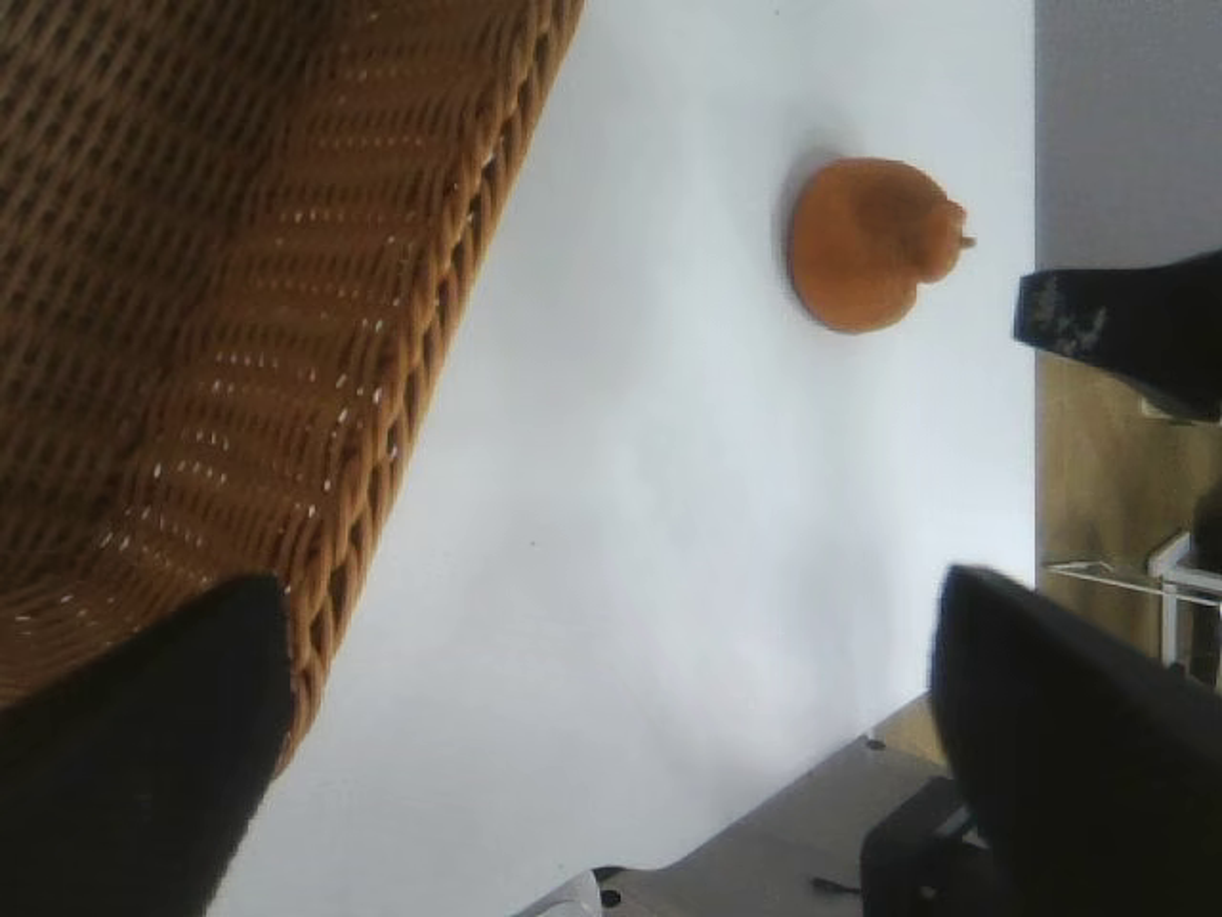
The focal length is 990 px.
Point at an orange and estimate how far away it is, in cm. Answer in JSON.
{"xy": [871, 245], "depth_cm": 47.4}
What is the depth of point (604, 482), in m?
0.423
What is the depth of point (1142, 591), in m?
3.102
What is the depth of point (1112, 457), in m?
2.955
